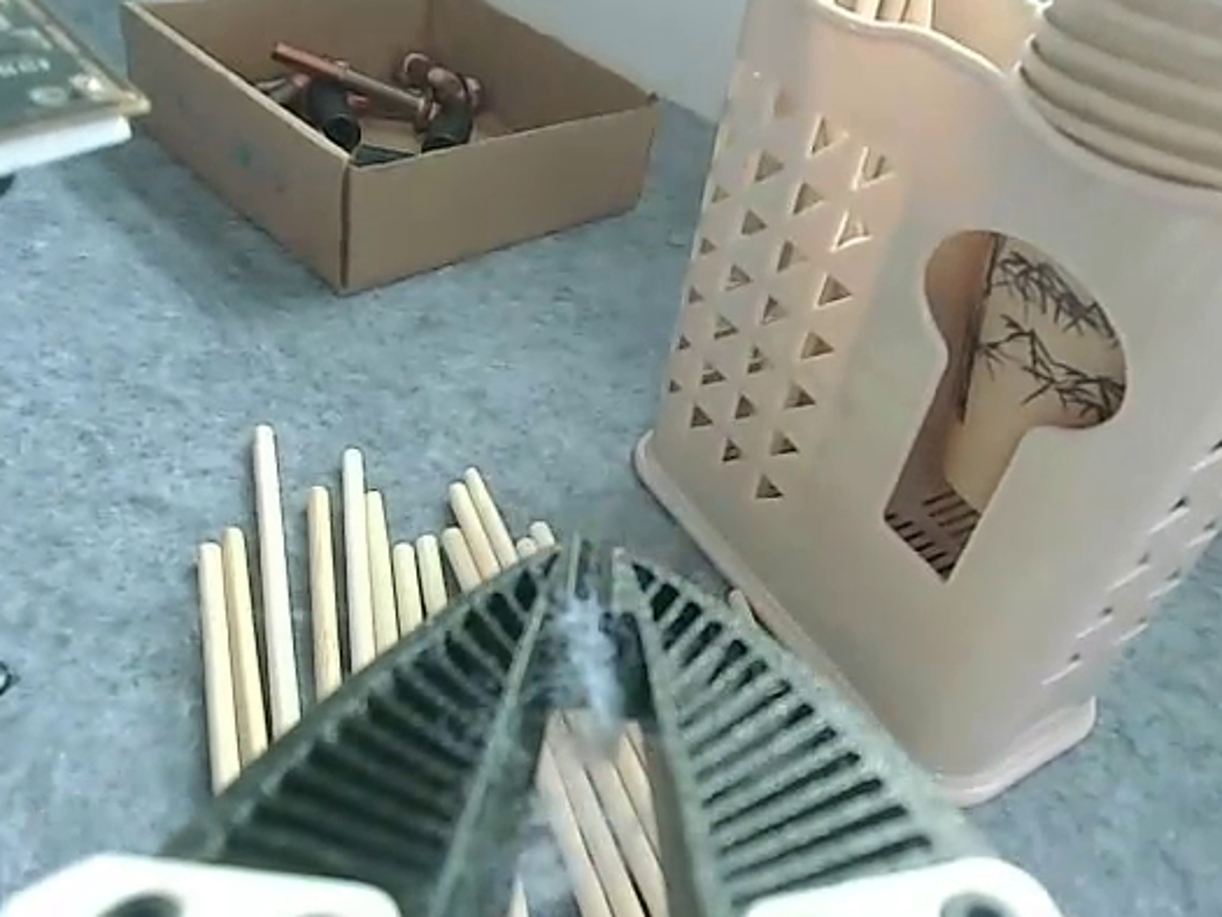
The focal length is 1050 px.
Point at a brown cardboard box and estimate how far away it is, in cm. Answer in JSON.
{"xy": [557, 159], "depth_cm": 40.3}
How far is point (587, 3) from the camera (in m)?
0.600
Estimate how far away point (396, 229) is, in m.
0.363
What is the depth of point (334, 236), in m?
0.352
